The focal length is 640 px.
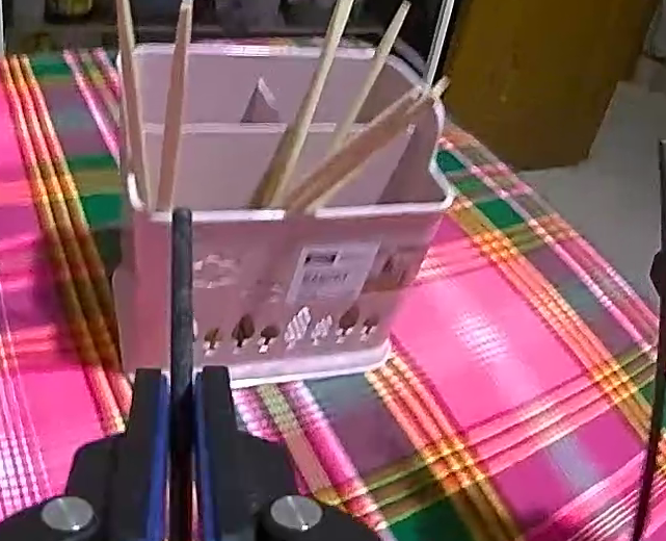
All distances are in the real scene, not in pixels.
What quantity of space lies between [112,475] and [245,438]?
0.073 feet

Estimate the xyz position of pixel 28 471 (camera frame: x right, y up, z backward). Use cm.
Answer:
(-13.1, -9.3, -25.3)

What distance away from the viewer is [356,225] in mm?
274

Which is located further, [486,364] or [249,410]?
[486,364]

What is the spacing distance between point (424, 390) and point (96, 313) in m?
0.19

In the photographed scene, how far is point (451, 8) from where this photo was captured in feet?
4.59

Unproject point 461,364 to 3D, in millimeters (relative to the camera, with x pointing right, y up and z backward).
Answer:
(77, -55, -371)

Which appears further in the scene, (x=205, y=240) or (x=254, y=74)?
(x=254, y=74)

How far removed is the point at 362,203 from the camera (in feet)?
1.08

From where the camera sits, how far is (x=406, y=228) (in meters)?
0.29

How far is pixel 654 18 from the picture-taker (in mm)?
3131

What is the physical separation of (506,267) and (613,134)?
246.7 cm

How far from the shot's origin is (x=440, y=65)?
161.0cm

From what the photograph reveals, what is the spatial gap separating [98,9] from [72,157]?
1.12 meters

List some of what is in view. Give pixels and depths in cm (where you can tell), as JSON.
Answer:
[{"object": "pink divided utensil holder", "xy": [270, 276], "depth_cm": 28.0}, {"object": "black chopstick", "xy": [180, 295]}]

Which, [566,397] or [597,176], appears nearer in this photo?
[566,397]

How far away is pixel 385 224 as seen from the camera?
0.923 feet

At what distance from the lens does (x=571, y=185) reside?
83.28 inches
